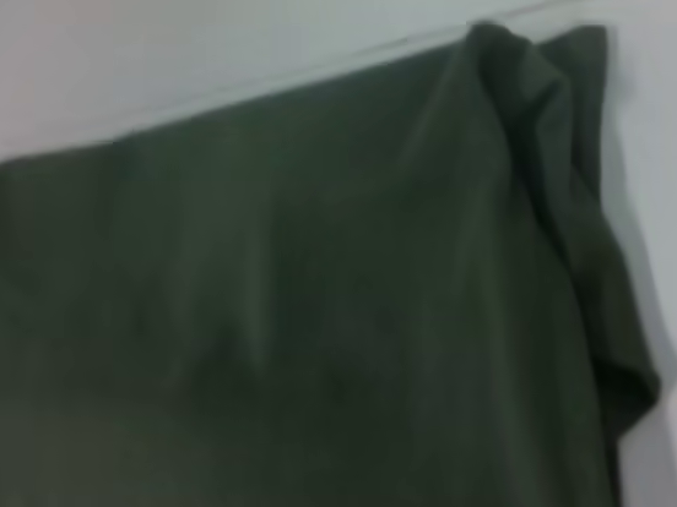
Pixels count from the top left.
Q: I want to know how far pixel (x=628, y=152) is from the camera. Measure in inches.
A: 11.3
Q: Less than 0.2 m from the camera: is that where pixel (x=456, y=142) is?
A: no
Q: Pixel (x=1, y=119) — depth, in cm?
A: 53.7
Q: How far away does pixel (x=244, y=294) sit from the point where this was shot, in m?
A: 0.333
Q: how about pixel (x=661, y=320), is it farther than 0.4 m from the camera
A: no
